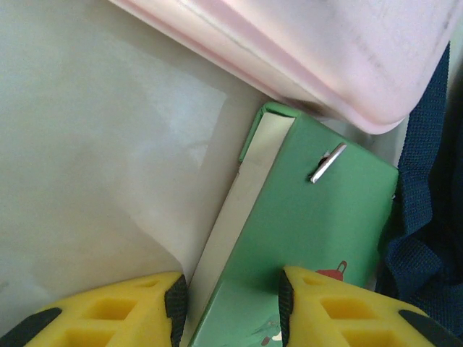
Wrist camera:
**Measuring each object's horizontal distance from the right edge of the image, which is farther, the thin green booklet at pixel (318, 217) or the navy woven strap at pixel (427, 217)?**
the thin green booklet

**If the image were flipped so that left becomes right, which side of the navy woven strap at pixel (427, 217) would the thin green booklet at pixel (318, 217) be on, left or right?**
right

